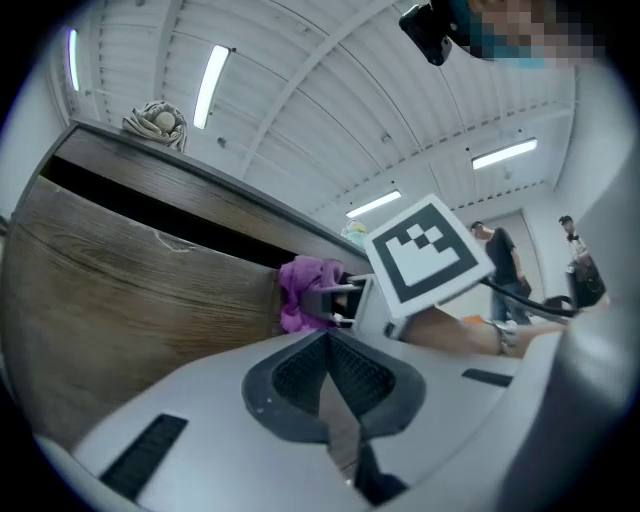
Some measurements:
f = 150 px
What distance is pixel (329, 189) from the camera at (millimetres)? about 2955 millimetres
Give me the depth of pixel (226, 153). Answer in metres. about 2.17 metres
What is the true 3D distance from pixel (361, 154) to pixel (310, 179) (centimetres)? about 108 centimetres
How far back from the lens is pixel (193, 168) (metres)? about 0.13 metres
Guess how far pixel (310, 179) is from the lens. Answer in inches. about 108 inches
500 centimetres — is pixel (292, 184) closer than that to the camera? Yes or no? yes
